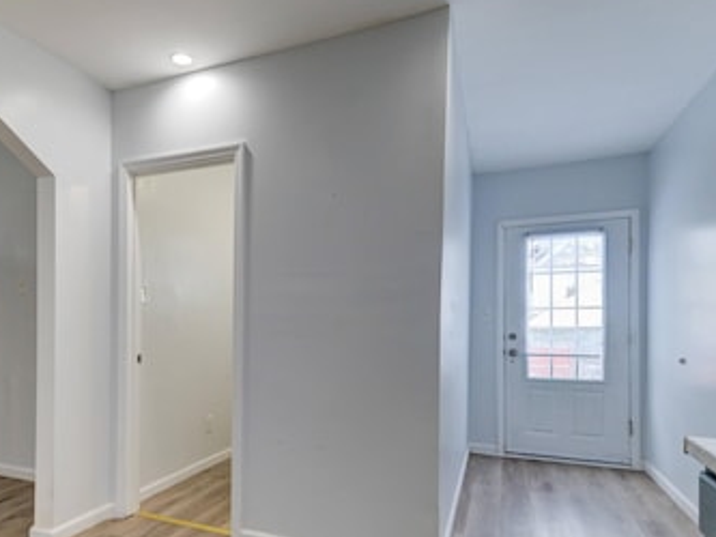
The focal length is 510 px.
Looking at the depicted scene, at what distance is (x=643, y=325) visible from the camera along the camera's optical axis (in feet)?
15.4

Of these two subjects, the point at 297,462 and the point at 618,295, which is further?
the point at 618,295

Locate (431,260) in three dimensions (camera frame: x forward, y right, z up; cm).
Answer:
(244, 30, 2)

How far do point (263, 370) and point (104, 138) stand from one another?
1.73 m

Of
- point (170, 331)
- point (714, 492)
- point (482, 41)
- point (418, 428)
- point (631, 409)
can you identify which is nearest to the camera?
point (714, 492)

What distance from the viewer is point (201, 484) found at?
137 inches

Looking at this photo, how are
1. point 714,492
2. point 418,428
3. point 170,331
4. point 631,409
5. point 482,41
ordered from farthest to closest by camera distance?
point 631,409
point 170,331
point 482,41
point 418,428
point 714,492

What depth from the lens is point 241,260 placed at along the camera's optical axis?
2667mm

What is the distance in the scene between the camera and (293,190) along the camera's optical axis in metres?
2.66

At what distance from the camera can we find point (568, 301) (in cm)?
487

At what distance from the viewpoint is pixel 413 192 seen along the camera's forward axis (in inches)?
97.7

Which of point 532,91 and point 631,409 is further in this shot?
point 631,409

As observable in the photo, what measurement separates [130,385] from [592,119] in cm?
367

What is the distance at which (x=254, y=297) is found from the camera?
2651 mm

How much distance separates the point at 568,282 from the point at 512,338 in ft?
2.20

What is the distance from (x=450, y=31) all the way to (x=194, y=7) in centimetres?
118

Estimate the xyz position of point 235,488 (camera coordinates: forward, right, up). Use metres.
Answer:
(2.55, -0.67, -1.19)

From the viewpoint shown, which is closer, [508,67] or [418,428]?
[418,428]

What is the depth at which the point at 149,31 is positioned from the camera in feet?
8.27

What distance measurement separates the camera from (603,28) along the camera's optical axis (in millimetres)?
2903

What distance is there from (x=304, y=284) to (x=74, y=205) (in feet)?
4.55

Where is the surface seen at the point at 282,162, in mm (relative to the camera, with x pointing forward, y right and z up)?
(2686, -423, 535)

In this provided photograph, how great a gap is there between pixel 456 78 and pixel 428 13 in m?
0.62
